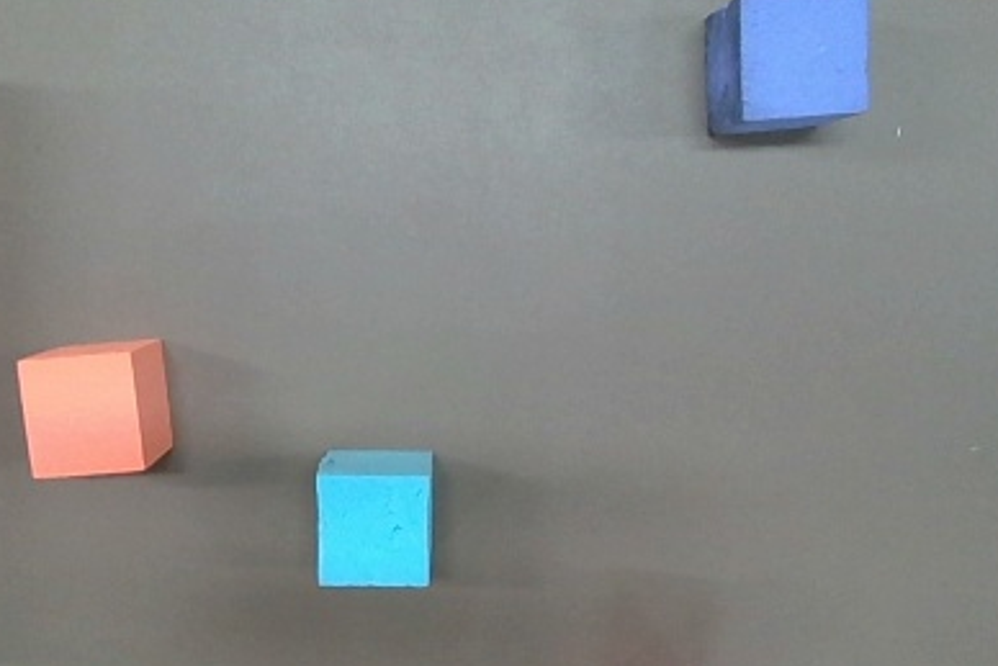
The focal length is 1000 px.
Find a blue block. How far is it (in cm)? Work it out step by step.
Location: (785, 52)
Opposite edges: (708, 65), (867, 51)
Span in the image = √((867 - 708)² + (65 - 51)²) = 160 px
Physical span ≈ 7.3 cm
Distance from the camera = focal length · physical span / span in the image = 1000 · 7.3 / 160 = 45.6 cm
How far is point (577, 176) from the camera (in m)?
0.534
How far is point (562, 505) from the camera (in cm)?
56.8
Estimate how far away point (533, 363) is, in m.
0.554
